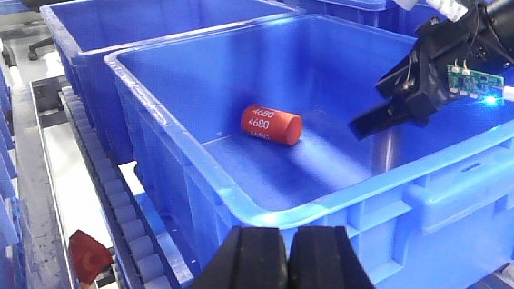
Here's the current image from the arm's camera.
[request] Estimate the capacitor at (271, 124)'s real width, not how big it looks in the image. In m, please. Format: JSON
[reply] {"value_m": 0.044}
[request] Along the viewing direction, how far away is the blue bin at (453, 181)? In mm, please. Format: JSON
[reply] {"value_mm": 290}
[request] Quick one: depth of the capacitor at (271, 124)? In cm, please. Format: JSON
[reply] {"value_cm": 63.1}
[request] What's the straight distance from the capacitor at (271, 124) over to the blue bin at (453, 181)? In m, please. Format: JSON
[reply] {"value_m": 0.364}
